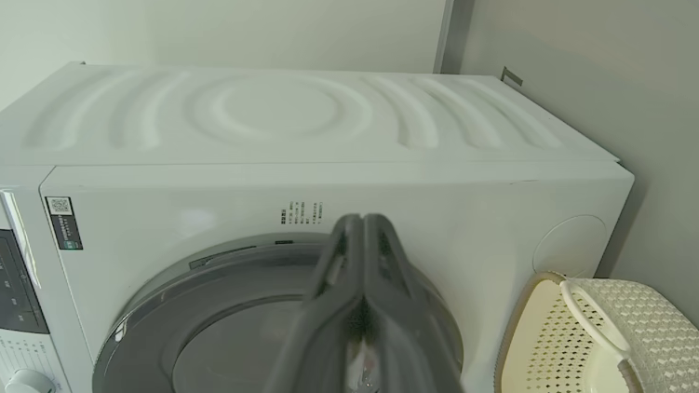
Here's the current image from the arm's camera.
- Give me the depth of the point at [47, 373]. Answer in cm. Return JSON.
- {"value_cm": 53.9}
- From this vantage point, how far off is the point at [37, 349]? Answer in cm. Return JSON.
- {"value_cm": 52.2}
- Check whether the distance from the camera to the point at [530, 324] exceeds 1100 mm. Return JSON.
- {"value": false}
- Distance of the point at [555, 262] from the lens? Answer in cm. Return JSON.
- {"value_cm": 55.9}
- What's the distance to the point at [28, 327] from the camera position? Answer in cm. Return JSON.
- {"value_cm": 50.7}
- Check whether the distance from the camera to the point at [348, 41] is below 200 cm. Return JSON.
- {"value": true}
